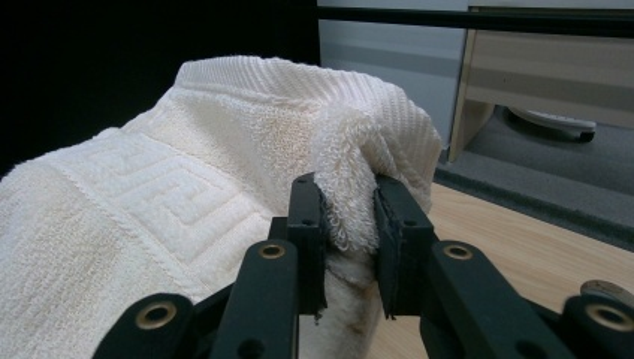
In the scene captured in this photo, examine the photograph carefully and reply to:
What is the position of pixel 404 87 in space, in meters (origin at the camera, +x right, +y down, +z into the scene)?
(0.393, -0.408, 1.448)

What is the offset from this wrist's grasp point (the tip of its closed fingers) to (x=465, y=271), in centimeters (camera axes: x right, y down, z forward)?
(2.0, 1.1, -5.0)

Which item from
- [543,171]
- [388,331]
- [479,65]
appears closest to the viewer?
[388,331]

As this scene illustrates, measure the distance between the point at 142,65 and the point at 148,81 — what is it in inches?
1.83

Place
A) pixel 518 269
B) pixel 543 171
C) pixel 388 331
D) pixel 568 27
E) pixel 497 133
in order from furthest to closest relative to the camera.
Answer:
pixel 497 133, pixel 543 171, pixel 568 27, pixel 518 269, pixel 388 331

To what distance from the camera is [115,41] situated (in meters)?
0.811

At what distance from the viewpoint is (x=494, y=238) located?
40.4cm

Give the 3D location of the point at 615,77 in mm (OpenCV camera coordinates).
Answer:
(950, -324, 1028)

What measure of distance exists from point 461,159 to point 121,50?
54.97 inches

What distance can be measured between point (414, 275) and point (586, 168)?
1.731m

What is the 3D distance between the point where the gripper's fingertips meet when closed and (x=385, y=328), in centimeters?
26.5

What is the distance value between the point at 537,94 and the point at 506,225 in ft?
3.344

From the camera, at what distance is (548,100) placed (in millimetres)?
1173

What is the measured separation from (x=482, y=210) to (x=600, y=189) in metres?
1.214

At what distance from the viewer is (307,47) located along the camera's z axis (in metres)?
1.255

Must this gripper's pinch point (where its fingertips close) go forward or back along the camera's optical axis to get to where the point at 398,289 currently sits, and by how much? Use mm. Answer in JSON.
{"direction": "back", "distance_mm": 37}

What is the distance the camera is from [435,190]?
0.489m

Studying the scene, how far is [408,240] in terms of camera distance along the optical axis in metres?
0.072

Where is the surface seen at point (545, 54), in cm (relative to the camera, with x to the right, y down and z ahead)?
(78.3, -42.7, 110.5)

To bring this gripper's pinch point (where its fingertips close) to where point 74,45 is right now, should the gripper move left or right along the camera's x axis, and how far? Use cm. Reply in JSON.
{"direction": "left", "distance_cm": 57.3}

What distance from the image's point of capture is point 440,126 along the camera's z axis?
1.450m

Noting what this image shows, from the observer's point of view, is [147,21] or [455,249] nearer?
[455,249]

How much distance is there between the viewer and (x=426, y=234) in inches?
2.84

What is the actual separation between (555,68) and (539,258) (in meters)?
1.040

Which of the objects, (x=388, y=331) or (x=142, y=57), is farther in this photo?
(x=142, y=57)

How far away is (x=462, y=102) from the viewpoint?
134.8 cm

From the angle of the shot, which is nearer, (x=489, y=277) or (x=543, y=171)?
(x=489, y=277)
